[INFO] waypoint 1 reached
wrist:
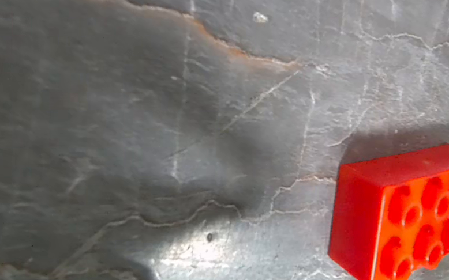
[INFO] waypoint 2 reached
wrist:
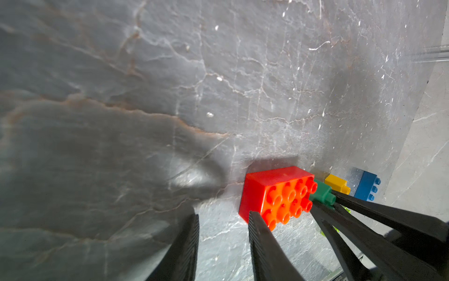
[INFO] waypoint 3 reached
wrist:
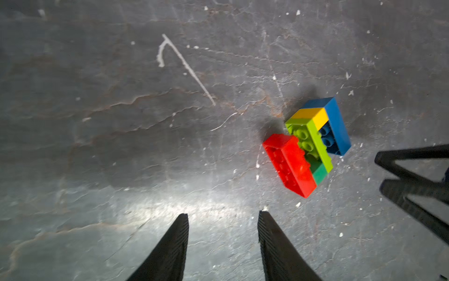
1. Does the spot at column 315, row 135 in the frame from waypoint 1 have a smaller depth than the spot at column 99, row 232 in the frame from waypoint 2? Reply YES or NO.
NO.
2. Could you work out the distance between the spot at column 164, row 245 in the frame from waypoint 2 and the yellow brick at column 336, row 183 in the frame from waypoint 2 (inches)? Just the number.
7.9
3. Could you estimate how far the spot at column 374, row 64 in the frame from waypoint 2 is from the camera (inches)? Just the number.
8.3
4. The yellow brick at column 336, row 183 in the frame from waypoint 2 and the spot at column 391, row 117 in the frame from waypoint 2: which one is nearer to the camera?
yellow brick at column 336, row 183 in the frame from waypoint 2
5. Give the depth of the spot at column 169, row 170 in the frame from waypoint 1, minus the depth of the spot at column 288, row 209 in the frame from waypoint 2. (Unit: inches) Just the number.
-0.9
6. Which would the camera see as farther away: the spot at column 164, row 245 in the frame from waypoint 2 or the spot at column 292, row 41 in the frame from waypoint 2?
spot at column 292, row 41 in the frame from waypoint 2
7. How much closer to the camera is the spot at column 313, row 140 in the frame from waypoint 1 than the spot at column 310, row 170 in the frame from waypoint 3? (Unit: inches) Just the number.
2.1
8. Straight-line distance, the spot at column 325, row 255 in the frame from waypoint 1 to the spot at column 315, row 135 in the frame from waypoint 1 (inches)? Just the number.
1.7
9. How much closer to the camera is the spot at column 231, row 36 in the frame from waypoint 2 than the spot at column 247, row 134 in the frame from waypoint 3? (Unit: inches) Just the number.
3.4
